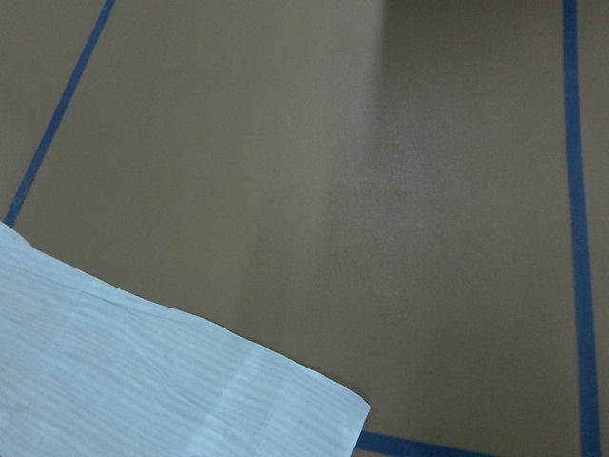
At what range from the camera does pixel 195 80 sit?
36.4 cm

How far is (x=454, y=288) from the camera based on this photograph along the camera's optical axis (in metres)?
0.275

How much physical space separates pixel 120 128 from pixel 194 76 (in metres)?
0.074

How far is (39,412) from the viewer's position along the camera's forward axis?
0.274 metres

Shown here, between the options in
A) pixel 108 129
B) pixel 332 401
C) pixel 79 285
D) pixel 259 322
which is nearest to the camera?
pixel 332 401

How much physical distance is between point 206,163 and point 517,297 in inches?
9.13

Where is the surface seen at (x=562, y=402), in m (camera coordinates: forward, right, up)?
(0.244, 0.143, -0.098)

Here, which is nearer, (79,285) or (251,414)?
(251,414)

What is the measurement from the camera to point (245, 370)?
0.885 feet

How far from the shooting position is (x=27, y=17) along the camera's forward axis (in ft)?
1.374

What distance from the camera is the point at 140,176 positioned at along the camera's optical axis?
13.18 inches

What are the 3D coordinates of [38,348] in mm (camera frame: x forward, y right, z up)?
(290, -177, -81)

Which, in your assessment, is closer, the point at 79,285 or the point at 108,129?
the point at 79,285

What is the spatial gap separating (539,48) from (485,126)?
0.084 metres

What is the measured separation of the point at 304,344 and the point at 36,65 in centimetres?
34.6

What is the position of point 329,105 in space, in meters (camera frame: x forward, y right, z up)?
(0.339, 0.018, 0.094)

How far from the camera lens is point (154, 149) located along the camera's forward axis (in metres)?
0.342

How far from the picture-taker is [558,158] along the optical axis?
300 mm

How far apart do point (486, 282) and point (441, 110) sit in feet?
0.431

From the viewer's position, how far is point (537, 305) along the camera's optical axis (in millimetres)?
266

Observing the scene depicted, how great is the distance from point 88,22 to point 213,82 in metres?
0.150

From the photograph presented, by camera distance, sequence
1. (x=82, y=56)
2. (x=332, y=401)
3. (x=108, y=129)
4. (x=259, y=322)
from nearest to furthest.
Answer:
(x=332, y=401), (x=259, y=322), (x=108, y=129), (x=82, y=56)
